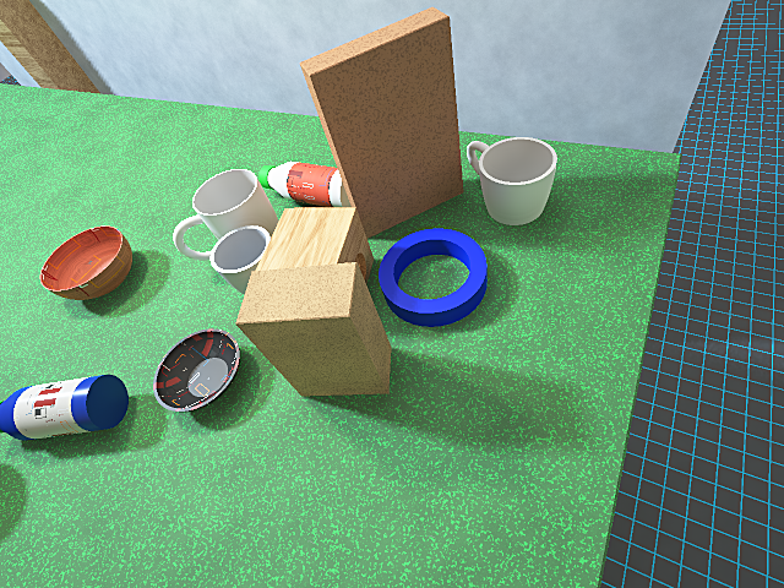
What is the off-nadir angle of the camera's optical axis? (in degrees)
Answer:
38 deg
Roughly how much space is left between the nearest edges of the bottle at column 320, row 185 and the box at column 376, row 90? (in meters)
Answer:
0.019 meters
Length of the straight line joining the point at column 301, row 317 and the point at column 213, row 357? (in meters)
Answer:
0.197 meters
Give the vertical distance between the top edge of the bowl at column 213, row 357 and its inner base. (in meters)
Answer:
0.020 meters
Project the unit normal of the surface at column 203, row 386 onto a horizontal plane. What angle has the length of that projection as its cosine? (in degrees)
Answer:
90 deg
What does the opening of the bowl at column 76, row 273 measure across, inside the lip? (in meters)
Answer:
0.100 meters
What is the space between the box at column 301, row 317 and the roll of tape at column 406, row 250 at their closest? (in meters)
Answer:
0.031 meters
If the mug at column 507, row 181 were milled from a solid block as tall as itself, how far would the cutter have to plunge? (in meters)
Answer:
0.059 meters
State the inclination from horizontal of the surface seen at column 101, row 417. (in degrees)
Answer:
90 deg
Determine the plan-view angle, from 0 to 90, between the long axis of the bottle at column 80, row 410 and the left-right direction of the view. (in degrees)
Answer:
3 deg
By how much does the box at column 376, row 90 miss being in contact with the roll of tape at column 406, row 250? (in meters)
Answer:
0.046 meters
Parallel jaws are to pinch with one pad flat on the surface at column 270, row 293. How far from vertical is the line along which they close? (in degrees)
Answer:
0 deg
